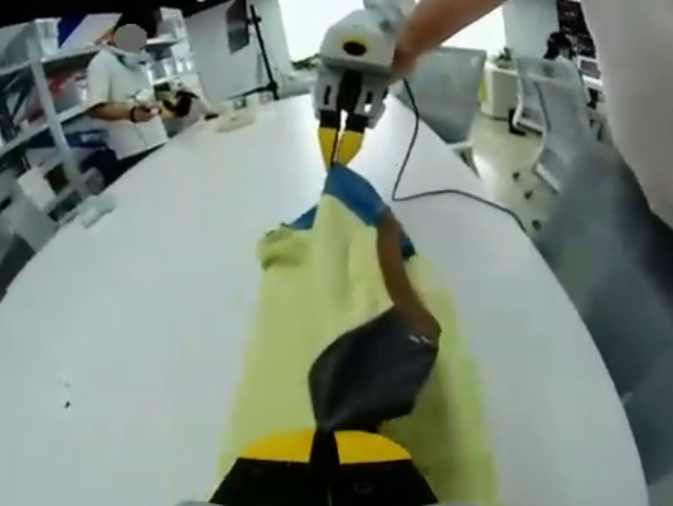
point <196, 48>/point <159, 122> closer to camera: Point <159, 122>
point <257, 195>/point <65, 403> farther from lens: Point <257, 195>
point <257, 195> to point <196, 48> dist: 207in
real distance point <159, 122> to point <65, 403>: 59in
